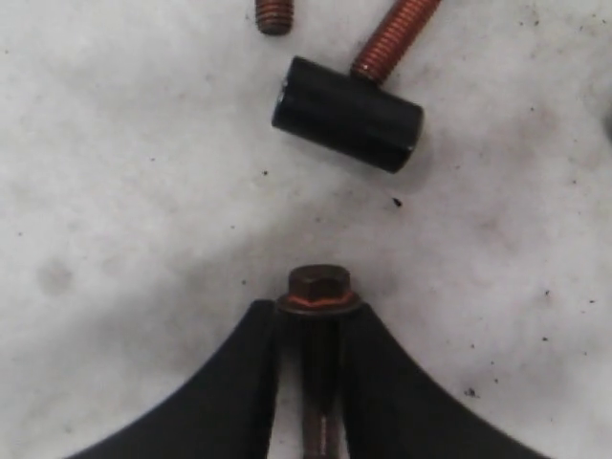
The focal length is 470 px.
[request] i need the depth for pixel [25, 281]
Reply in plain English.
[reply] The camera is 114 millimeters from pixel [25, 281].
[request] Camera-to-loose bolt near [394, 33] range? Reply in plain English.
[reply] Depth: 112 millimeters.
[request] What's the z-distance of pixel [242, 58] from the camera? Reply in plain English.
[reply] That's 117 millimeters.
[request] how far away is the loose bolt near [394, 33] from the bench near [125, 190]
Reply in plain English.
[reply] Estimated: 75 millimeters.
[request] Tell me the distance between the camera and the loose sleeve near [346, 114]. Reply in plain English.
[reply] I'd estimate 105 millimeters.
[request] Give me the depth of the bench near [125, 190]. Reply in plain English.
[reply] The bench near [125, 190] sits about 115 millimeters away.
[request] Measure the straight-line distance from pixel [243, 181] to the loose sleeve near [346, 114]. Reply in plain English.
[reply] Roughly 31 millimeters in a straight line.
